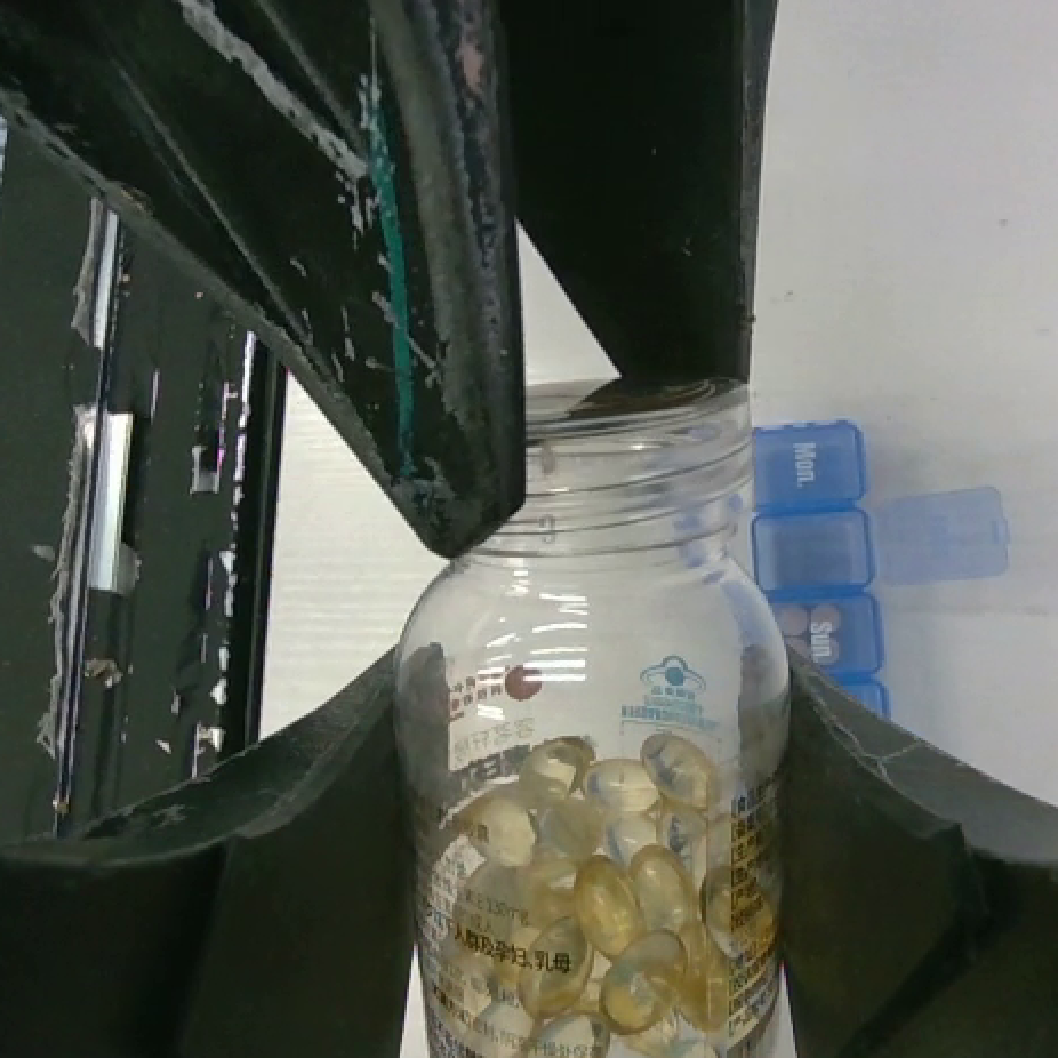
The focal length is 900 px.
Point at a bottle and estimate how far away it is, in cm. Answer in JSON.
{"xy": [592, 663], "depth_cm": 9.7}
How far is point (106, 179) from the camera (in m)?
0.080
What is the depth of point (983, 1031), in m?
0.062
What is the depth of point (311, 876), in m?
0.078
